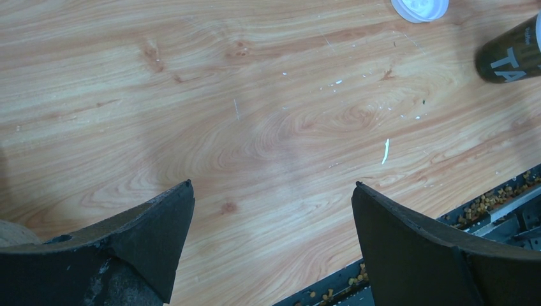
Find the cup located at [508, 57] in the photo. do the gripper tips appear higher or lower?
The gripper tips are lower in the photo.
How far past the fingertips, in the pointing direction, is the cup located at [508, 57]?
Close to 25.5 cm.
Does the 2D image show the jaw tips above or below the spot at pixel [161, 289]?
In the 2D image, the jaw tips are above the spot at pixel [161, 289].
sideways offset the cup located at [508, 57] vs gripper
For the cup located at [508, 57]: 31.4 cm to the right.
